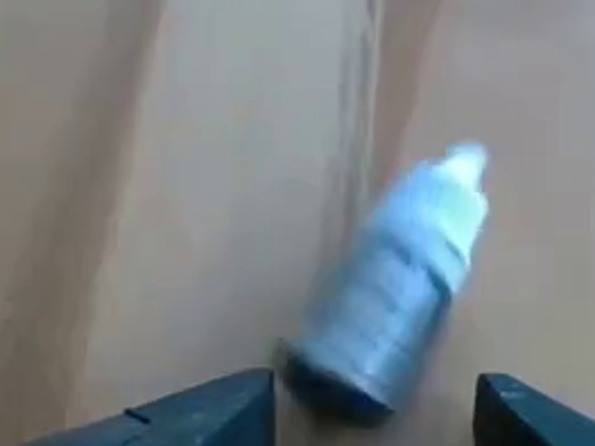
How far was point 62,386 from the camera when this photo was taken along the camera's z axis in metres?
0.118

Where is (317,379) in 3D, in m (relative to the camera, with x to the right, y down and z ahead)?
(0.003, 0.024, 0.110)

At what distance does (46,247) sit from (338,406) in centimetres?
5.8

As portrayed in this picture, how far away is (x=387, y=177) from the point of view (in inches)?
5.29

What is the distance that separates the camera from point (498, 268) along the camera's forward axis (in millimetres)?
126

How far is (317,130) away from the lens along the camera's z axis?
13.9 cm

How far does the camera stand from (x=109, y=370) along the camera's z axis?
4.67 inches

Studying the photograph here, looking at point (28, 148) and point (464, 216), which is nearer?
point (464, 216)

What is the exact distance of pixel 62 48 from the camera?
0.149 meters

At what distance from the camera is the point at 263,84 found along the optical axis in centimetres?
14.4

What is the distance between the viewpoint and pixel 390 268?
0.362 feet

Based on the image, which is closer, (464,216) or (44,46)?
(464,216)

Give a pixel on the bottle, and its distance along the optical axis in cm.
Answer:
[394,290], 10.9 cm

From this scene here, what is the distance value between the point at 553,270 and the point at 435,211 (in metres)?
0.027

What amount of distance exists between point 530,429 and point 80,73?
0.108m

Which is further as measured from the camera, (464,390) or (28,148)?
(28,148)

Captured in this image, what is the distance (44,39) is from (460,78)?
0.083 metres

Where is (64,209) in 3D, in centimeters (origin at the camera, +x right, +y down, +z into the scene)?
(-4.1, -0.2, 13.2)
